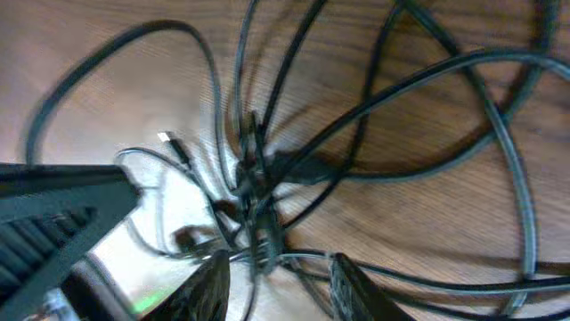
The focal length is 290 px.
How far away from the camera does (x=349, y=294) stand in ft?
0.228

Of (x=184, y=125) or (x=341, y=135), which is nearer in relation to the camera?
(x=341, y=135)

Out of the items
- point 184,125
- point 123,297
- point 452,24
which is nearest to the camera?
point 452,24

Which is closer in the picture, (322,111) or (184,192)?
(322,111)

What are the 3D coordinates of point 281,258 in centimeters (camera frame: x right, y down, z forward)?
(0.0, 5.7, 16.7)

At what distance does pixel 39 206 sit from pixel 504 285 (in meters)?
0.168

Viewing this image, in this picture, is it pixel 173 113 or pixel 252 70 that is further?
pixel 173 113

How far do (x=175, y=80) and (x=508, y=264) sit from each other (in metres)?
0.212

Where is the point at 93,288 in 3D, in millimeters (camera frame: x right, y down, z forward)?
(-229, 156, 346)

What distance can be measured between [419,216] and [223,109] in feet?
0.410

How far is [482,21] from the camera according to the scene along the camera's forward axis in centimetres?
10.3

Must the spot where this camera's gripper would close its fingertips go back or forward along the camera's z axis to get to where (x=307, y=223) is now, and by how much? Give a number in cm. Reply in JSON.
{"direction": "forward", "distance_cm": 6.2}

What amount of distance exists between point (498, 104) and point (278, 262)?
0.132 meters

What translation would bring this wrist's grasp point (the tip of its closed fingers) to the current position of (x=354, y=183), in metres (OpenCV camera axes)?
(0.034, -0.024, 0.044)

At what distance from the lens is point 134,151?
250 mm

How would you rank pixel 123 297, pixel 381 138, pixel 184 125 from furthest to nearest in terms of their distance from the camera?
pixel 123 297
pixel 184 125
pixel 381 138

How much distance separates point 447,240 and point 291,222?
0.077m

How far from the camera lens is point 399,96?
122 millimetres

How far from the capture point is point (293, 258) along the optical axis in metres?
0.164

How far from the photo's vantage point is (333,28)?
0.441 ft

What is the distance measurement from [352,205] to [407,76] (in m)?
0.063

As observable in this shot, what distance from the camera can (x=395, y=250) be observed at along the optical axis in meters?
0.131

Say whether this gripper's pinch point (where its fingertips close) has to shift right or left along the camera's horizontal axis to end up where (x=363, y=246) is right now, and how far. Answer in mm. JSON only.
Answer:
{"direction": "right", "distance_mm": 40}

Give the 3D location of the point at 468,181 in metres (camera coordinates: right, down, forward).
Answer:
(0.072, 0.008, 0.111)

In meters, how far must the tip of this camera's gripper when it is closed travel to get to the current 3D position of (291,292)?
0.087

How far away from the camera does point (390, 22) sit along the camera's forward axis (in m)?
0.120

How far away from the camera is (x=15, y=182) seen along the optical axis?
0.307 ft
